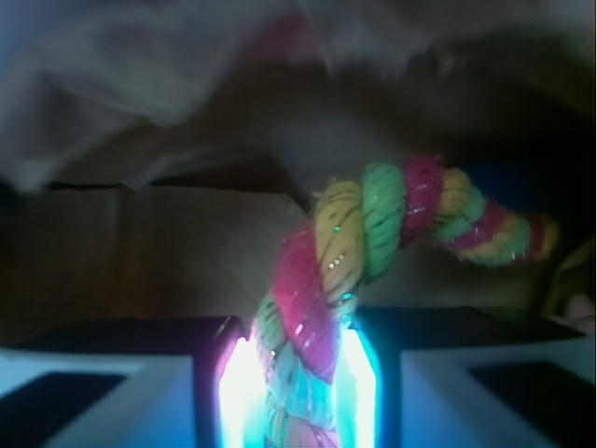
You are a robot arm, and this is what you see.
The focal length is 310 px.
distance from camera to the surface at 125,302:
17.7 centimetres
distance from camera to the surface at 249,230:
16.3 centimetres
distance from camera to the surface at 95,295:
17.2 centimetres
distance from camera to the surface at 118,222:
17.5 centimetres
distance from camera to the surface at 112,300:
17.5 centimetres
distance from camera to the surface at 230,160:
15.2 centimetres
